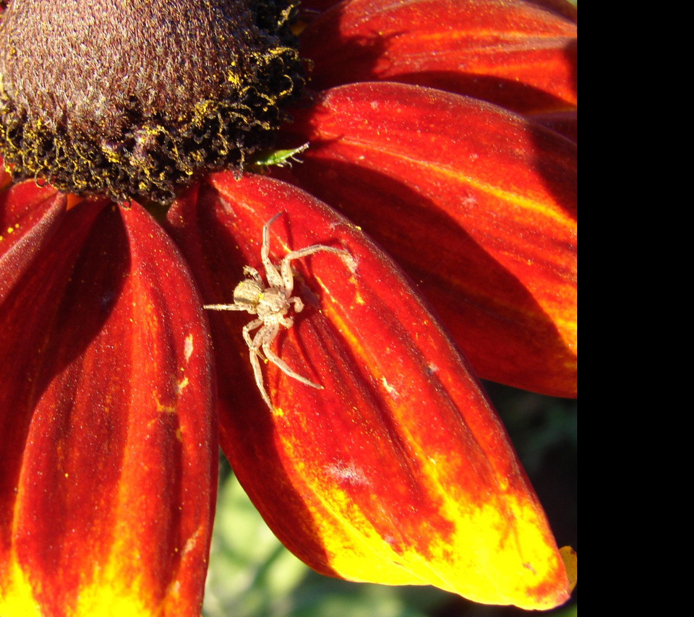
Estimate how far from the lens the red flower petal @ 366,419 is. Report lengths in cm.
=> 7.0
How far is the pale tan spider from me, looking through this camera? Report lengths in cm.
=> 7.0
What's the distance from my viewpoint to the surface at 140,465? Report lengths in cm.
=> 6.7
